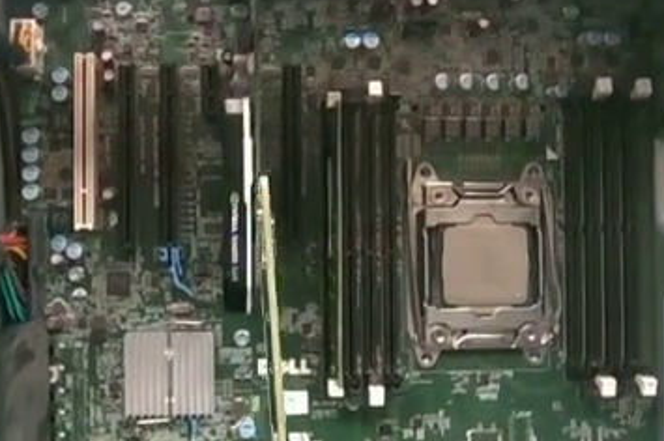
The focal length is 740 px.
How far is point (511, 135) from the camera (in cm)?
37.3
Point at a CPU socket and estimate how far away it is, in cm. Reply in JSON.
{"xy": [485, 290], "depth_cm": 36.9}
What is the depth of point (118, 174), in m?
0.365
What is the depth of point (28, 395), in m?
0.310
